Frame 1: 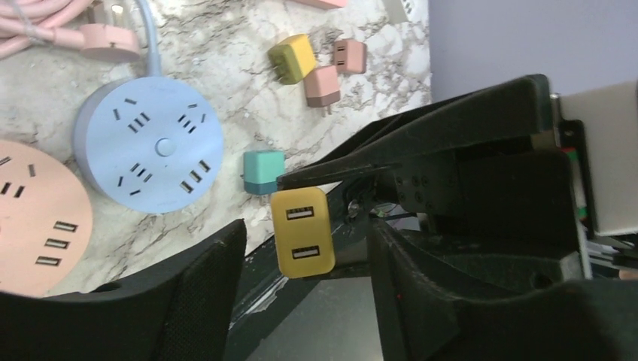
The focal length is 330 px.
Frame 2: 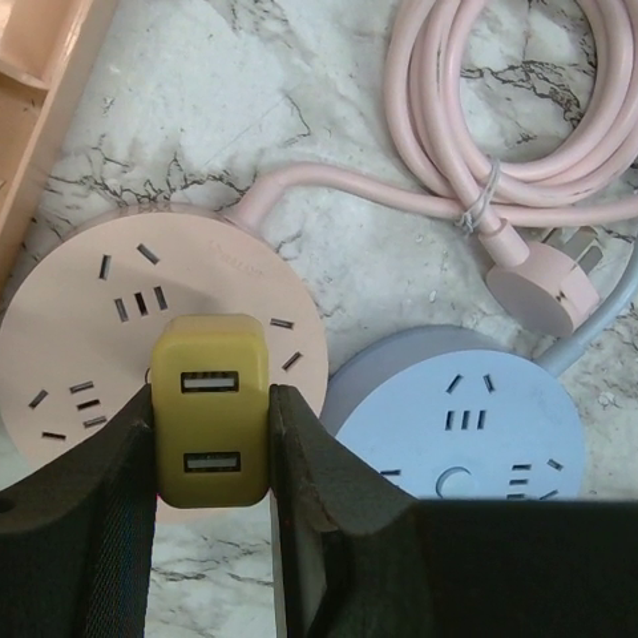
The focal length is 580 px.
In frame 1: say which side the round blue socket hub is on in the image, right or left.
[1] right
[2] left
2
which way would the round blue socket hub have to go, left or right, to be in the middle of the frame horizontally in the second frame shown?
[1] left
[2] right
1
